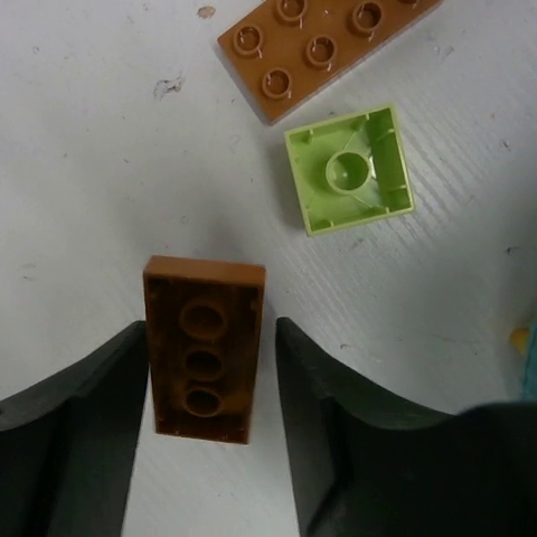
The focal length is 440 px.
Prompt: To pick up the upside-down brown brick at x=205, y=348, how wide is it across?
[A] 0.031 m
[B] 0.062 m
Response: [A] 0.031 m

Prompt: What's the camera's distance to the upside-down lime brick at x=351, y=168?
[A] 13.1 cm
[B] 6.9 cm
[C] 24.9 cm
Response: [A] 13.1 cm

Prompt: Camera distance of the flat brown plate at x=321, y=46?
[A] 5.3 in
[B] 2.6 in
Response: [A] 5.3 in

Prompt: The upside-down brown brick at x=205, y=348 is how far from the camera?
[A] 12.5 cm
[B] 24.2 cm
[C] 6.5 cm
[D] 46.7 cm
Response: [A] 12.5 cm

